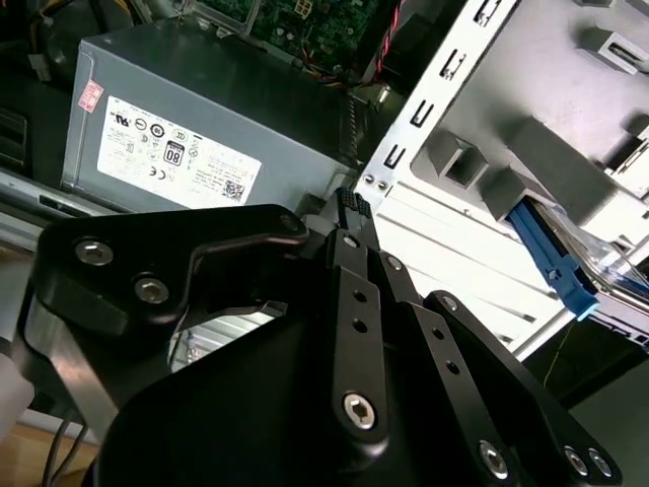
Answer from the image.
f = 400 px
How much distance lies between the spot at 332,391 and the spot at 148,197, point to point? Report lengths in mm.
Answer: Around 186 mm.
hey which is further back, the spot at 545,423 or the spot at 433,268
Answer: The spot at 433,268 is farther.
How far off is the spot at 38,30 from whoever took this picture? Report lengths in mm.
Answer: About 298 mm from the camera.
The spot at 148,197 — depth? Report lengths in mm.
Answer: The depth is 216 mm.
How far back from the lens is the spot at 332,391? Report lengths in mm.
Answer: About 65 mm.
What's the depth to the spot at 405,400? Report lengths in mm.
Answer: Its depth is about 82 mm.
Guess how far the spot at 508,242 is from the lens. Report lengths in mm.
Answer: I'd estimate 413 mm.
